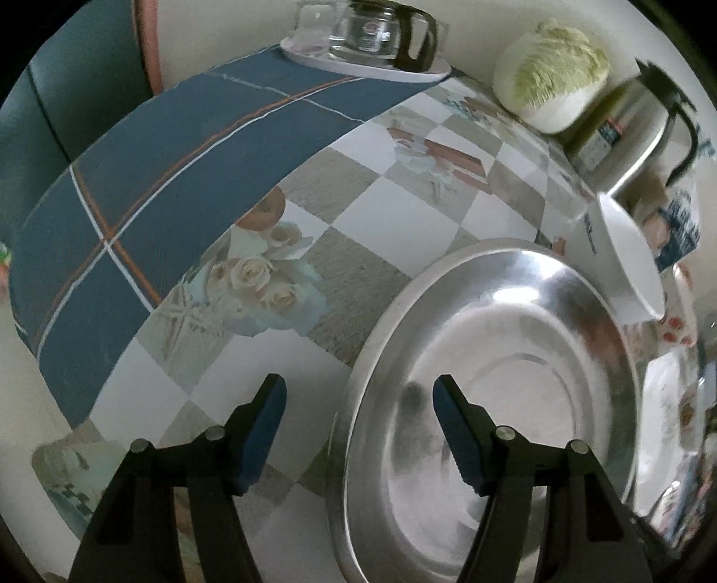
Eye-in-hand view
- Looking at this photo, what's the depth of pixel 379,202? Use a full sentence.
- From the lens, pixel 379,202 is about 6.8 in away.
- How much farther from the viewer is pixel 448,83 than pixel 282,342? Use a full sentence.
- Taking pixel 282,342 as the reference, pixel 448,83 is farther away by 6.3 in.
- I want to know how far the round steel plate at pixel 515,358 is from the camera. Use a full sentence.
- Looking through the camera, the round steel plate at pixel 515,358 is about 5.8 in away.
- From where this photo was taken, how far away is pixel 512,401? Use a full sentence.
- In this image, the depth of pixel 512,401 is roughly 5.5 in.
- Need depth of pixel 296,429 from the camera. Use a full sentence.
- From the viewpoint of this photo, pixel 296,429 is 4.6 in away.
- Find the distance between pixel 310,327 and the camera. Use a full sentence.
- From the lens, pixel 310,327 is about 5.3 in away.
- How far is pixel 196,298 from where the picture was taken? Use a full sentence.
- The distance from the camera to pixel 196,298 is 5.1 in.
